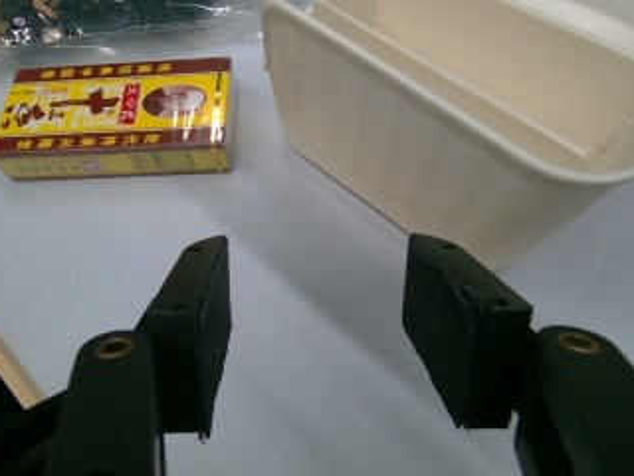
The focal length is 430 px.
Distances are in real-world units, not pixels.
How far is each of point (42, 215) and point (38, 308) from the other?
0.166 feet

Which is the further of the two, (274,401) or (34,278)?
(34,278)

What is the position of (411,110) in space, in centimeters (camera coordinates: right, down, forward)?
(2.8, -3.8, 13.0)

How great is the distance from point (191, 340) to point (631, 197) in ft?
0.752

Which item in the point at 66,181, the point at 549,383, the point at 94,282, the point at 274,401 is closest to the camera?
the point at 549,383

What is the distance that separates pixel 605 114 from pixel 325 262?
130 mm

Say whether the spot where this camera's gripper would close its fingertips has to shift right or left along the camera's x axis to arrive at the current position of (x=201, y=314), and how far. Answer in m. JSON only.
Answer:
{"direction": "left", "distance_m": 0.019}

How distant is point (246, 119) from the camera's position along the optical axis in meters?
0.236

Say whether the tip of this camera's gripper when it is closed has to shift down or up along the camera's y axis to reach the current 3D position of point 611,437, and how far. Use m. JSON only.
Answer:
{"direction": "down", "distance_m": 0.017}

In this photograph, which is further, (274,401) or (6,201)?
(6,201)

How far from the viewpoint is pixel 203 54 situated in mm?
258

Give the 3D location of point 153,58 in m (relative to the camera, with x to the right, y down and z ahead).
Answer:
(-0.101, -0.111, 0.257)

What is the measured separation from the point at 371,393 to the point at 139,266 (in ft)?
0.388

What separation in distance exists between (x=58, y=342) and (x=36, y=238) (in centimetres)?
5.7

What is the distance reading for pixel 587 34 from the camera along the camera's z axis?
0.171m

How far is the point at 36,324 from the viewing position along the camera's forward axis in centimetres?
18.5

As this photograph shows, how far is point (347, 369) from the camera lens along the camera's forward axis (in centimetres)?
17.8

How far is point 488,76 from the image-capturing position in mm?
211

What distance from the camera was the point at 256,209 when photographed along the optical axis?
0.693ft

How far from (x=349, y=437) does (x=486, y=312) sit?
0.117 metres

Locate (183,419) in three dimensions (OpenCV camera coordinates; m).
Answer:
(-0.023, 0.031, 0.072)

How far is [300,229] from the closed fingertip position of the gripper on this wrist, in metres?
0.095

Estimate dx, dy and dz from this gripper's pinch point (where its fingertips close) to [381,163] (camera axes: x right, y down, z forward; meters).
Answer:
(0.025, -0.035, 0.054)

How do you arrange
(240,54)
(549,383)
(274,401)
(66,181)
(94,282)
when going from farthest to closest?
1. (240,54)
2. (66,181)
3. (94,282)
4. (274,401)
5. (549,383)

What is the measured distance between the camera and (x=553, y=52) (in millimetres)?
182

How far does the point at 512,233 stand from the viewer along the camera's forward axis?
145mm

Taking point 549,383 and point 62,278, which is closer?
point 549,383
